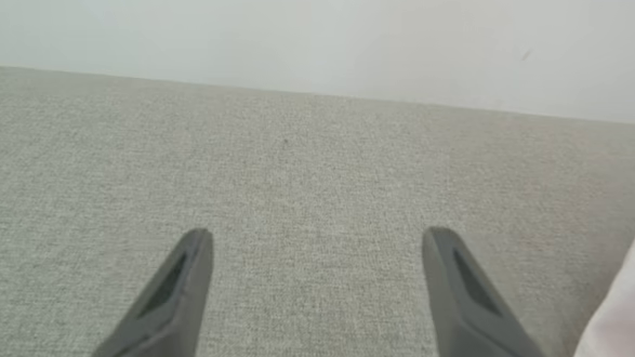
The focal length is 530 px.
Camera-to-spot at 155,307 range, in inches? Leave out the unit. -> 3.3
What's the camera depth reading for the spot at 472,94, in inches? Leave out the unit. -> 21.5
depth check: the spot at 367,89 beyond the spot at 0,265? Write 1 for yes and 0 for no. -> 1
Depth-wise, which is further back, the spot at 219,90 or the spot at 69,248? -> spot at 219,90
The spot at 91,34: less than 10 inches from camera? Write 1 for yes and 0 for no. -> 0
